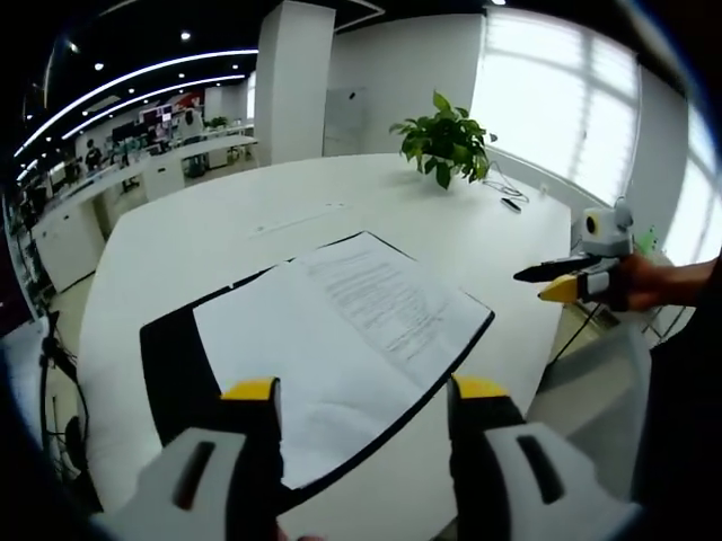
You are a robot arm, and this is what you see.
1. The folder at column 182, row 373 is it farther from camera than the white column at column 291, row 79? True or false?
false
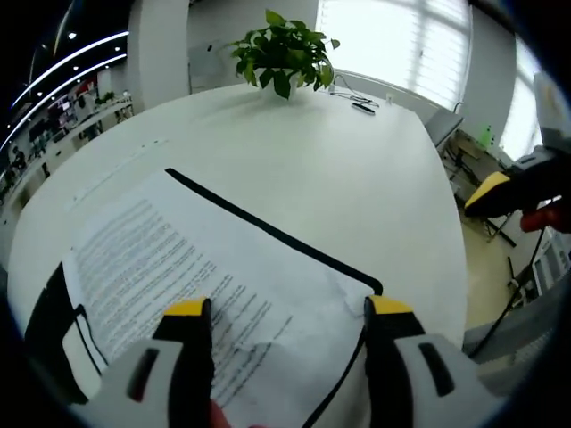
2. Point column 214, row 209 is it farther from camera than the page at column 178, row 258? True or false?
true
